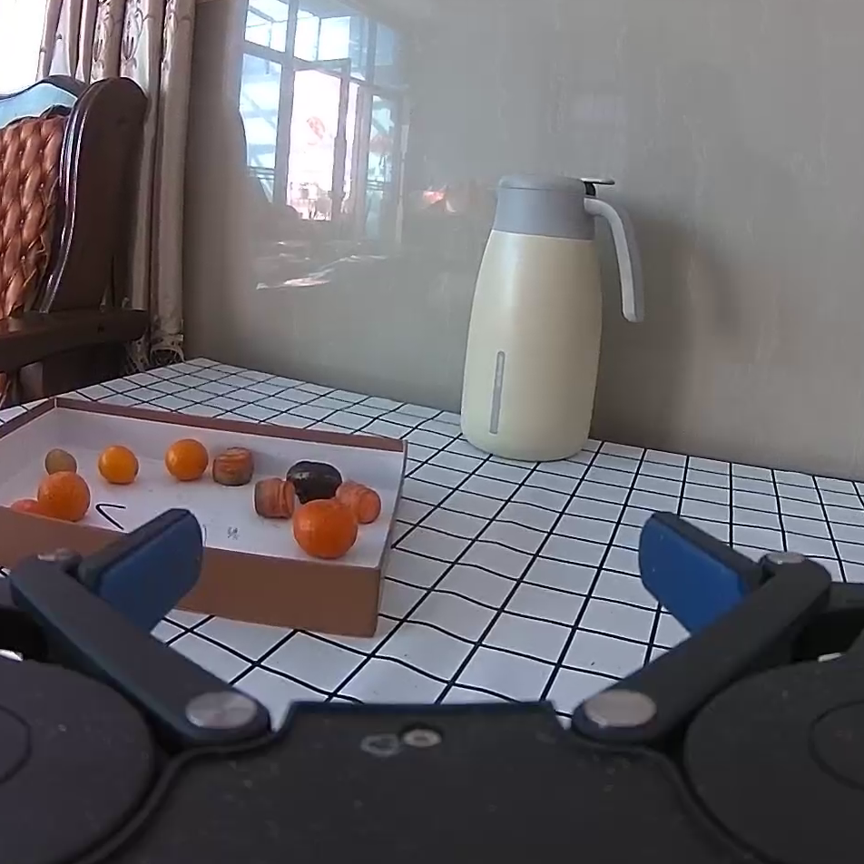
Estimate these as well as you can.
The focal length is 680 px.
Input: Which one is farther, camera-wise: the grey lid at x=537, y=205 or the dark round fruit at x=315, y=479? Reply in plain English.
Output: Of the grey lid at x=537, y=205 and the dark round fruit at x=315, y=479, the more distant from the viewpoint is the grey lid.
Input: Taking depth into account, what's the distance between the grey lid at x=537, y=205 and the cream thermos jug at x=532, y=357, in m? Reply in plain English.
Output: The distance of the grey lid at x=537, y=205 from the cream thermos jug at x=532, y=357 is about 0.143 meters.
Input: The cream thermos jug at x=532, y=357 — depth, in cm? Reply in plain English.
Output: The range from the camera to the cream thermos jug at x=532, y=357 is 63.7 centimeters.
